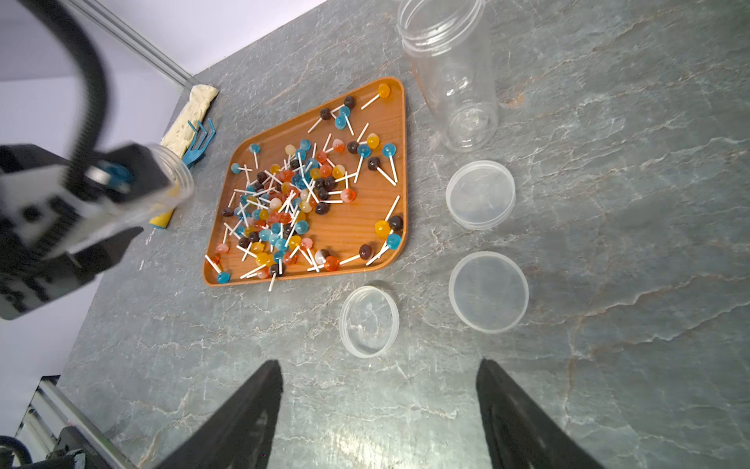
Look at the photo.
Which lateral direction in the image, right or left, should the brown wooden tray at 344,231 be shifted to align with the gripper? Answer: Right.
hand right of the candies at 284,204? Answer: Yep.
